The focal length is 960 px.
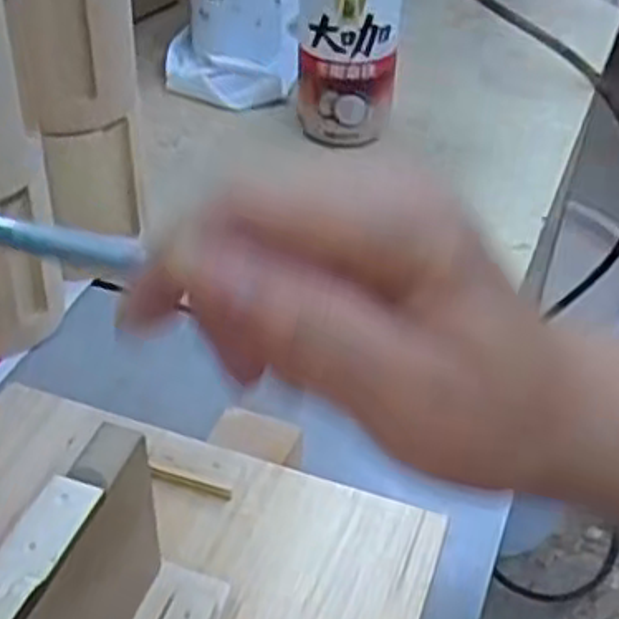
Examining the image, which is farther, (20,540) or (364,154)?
(364,154)

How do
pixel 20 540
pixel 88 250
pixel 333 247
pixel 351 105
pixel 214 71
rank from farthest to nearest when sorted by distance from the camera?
pixel 214 71, pixel 351 105, pixel 20 540, pixel 88 250, pixel 333 247

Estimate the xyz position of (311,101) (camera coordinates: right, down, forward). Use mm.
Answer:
(2, -143, 653)

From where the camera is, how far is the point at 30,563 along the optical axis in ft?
0.922

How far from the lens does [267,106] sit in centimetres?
70.6

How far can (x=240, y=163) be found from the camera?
683 mm

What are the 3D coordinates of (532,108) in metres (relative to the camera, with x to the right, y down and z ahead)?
(0.168, -0.152, 0.726)

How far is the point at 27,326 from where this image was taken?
515mm

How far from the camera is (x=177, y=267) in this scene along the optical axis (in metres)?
0.184

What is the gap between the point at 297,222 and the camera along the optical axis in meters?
0.186

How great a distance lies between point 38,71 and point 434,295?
339 millimetres

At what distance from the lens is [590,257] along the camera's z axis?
1135 millimetres

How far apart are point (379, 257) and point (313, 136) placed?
496mm

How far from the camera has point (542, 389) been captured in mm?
202

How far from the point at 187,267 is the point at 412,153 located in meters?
0.498

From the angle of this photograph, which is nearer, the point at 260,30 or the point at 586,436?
the point at 586,436

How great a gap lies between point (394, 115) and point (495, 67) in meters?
0.141

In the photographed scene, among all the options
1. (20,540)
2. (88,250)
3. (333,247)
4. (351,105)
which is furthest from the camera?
(351,105)

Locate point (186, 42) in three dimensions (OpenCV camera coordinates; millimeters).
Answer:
(-99, -214, 755)

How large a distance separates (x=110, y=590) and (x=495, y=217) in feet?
1.223

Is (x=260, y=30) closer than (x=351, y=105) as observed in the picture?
No

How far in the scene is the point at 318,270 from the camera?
185 millimetres

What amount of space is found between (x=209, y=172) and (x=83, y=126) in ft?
0.578
